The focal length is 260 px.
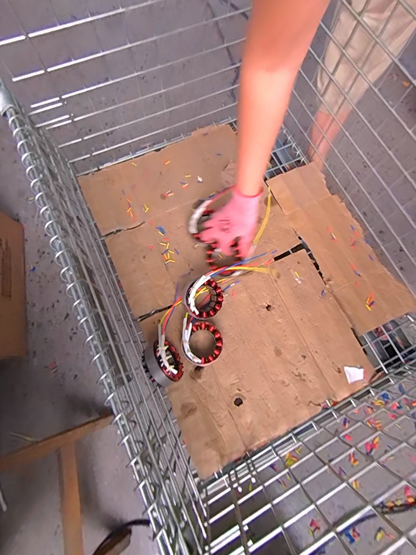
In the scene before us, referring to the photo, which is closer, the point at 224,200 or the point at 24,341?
the point at 224,200

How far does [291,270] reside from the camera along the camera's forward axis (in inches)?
24.41

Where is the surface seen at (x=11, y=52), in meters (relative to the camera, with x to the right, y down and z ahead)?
(-0.300, -0.344, 0.396)

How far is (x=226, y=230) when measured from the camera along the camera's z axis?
0.52 m

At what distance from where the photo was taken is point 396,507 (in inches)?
10.55

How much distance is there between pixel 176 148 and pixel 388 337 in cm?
70.7

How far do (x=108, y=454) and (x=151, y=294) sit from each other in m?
0.41

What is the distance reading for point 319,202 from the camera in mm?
668

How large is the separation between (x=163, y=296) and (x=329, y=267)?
39.9cm

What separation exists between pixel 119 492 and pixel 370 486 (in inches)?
22.04

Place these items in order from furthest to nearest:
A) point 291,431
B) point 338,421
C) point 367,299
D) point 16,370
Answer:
1. point 16,370
2. point 367,299
3. point 291,431
4. point 338,421

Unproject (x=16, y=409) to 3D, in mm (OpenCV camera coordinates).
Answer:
(-474, 326, 641)

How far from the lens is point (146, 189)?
0.66 m

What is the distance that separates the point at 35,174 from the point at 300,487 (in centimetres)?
60.3

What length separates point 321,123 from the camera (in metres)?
0.66

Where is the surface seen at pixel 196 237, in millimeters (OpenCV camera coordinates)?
(-26, -91, 592)

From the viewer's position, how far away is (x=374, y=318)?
1.907ft

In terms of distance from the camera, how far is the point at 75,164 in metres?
0.63

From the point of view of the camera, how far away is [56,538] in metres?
0.58

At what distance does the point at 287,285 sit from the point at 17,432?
2.404 feet

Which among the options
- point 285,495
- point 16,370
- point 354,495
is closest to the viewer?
point 354,495

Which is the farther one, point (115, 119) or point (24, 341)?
point (24, 341)

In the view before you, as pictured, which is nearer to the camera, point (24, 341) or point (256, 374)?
point (256, 374)
